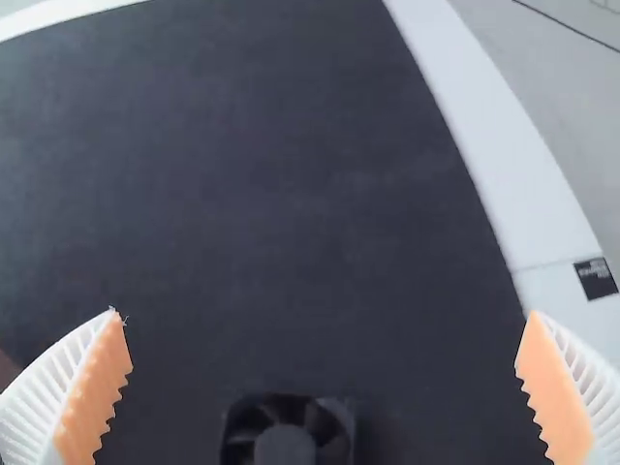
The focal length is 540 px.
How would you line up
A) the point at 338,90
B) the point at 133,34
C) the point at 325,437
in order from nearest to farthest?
1. the point at 325,437
2. the point at 338,90
3. the point at 133,34

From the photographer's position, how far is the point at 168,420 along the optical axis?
1.270ft

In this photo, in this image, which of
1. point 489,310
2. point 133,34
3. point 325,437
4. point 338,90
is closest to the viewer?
point 325,437

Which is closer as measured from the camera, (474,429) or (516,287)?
(474,429)

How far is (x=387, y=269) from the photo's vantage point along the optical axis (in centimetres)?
47.5

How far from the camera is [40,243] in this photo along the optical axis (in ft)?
1.61

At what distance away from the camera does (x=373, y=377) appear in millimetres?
413

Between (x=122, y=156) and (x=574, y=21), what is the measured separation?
810 mm

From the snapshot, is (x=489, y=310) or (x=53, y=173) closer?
(x=489, y=310)

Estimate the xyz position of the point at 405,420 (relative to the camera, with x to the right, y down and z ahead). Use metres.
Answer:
(0.068, 0.137, 0.390)

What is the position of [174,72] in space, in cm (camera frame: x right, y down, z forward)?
(-19.3, -23.4, 66.9)

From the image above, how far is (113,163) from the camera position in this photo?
1.841ft

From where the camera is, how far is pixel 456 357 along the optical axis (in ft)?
1.39

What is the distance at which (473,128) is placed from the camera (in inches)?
23.50

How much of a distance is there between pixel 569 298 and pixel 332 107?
34.7 centimetres

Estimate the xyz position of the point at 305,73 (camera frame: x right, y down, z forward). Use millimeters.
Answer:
(-15, -220, 658)

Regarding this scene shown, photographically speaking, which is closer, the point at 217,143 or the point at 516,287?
the point at 516,287

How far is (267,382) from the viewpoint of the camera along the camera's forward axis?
16.15 inches

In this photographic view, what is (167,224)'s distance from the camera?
0.51 m

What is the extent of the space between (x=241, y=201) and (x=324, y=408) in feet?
0.77

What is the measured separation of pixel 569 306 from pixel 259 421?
0.980 feet

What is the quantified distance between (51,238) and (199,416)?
25.5cm

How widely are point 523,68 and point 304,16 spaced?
0.34 metres
